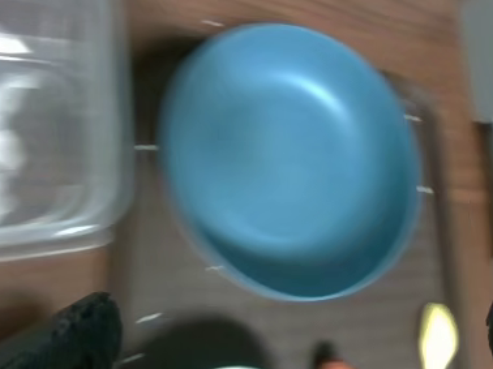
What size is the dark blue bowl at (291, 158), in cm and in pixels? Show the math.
Physical size ≈ 20.2 cm
Edges: (232, 31), (349, 293)
Size in the image = sqrt((349 - 232)^2 + (293 - 31)^2) = 287 px
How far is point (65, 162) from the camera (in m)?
0.27
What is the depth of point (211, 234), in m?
0.30
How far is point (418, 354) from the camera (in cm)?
36.7
